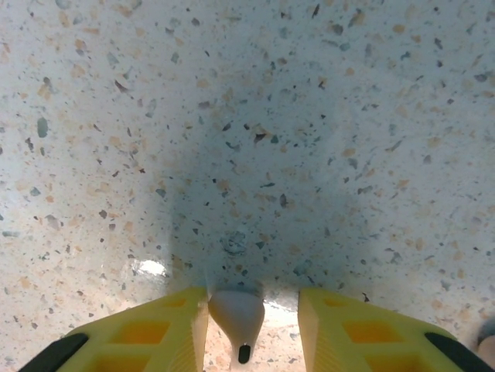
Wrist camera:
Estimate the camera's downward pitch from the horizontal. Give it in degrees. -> 75 degrees
